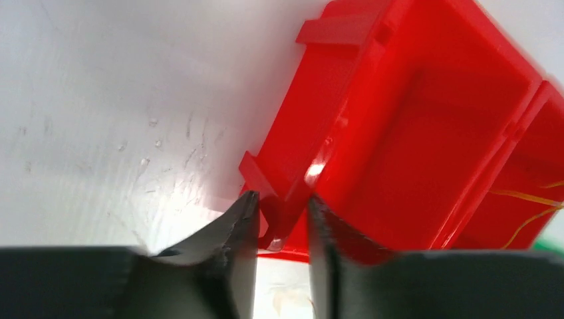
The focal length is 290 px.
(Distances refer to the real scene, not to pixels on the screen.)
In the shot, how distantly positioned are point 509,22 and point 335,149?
24.2cm

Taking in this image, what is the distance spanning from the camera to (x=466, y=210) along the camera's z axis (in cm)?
17.3

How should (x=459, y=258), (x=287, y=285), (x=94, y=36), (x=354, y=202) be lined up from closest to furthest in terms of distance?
1. (x=459, y=258)
2. (x=94, y=36)
3. (x=354, y=202)
4. (x=287, y=285)

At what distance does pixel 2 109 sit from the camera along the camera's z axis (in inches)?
5.62

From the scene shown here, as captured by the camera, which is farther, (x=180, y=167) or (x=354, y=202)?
(x=354, y=202)

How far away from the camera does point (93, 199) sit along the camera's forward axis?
174 mm

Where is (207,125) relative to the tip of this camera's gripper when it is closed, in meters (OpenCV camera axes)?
(-0.048, -0.042, 0.034)

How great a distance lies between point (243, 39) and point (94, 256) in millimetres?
163

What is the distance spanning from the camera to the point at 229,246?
78mm

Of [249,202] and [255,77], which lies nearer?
[249,202]

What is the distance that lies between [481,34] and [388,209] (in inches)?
4.66

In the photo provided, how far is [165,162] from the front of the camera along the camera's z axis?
182 mm

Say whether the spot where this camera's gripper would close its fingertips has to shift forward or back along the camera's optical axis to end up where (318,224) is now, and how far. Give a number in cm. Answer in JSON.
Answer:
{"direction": "back", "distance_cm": 5.1}

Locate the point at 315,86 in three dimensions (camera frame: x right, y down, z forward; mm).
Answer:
(16, -41, 156)

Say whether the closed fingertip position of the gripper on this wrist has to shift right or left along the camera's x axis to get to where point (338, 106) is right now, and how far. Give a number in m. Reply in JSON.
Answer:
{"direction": "right", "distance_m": 0.023}

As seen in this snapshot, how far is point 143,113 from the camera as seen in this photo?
167mm

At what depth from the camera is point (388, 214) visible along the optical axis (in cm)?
20.1

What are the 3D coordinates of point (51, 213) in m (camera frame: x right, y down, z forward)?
(-0.138, 0.030, 0.168)

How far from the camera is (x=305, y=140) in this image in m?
0.15

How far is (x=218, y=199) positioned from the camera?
0.674 feet

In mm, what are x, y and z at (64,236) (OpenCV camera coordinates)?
(-136, 45, 175)

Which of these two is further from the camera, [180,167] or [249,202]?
[180,167]

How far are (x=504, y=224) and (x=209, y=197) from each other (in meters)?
0.25

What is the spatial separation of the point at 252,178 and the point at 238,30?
3.45 inches

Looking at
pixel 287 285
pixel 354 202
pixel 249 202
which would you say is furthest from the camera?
pixel 287 285

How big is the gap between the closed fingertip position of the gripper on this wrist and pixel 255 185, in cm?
1.8

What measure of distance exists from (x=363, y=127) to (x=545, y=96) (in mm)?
105
